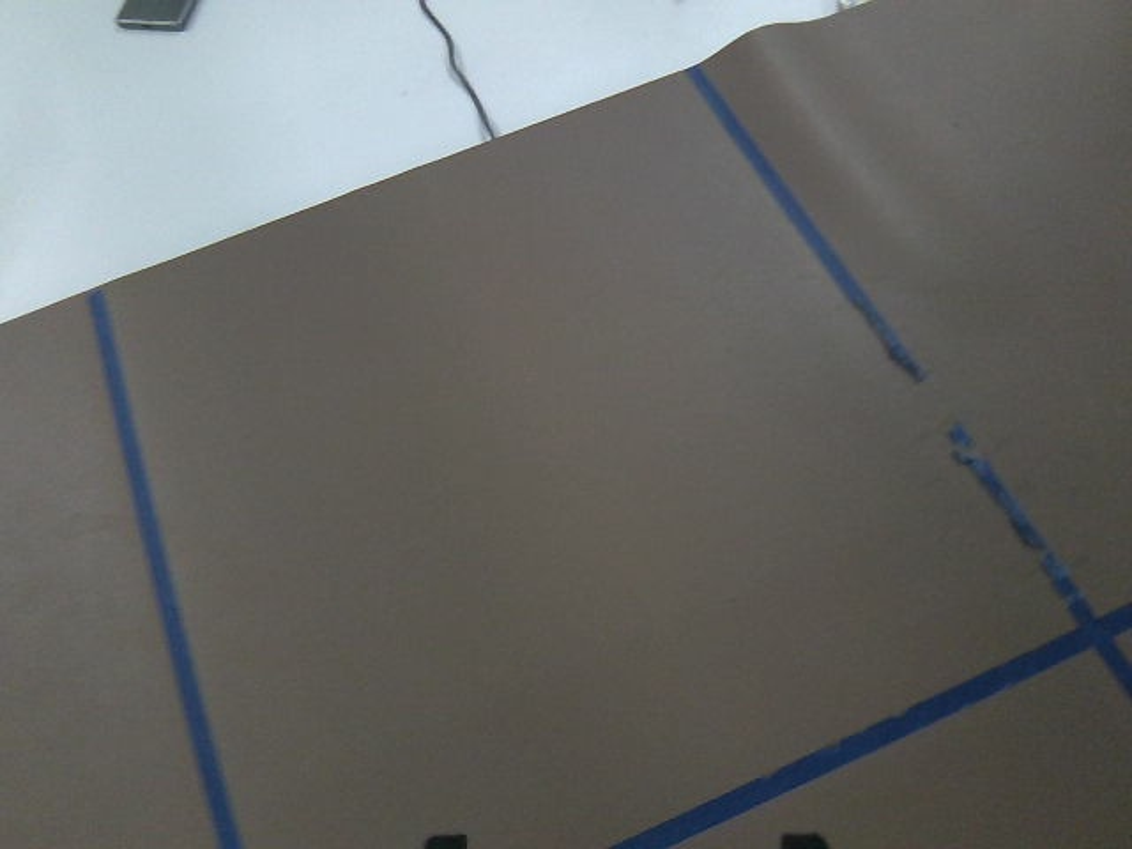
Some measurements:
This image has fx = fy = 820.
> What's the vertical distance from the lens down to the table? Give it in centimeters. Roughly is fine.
40
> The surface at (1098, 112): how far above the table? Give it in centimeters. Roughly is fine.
0
